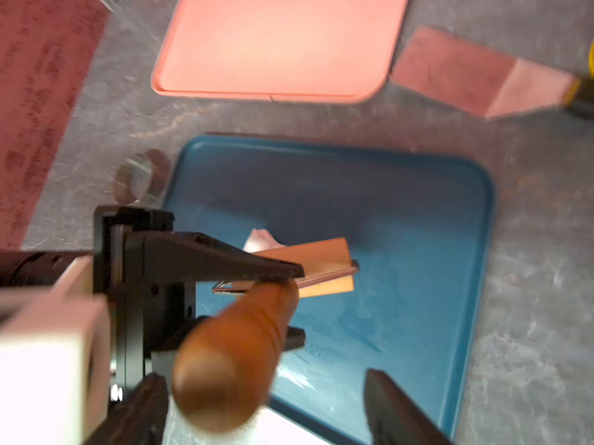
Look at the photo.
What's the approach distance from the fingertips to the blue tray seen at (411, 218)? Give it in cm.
About 19.4 cm along the axis.
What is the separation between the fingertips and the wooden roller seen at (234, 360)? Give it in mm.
It measures 20 mm.
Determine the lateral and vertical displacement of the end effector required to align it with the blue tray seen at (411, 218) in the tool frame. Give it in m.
You'd move 0.144 m to the right and 0.032 m down.
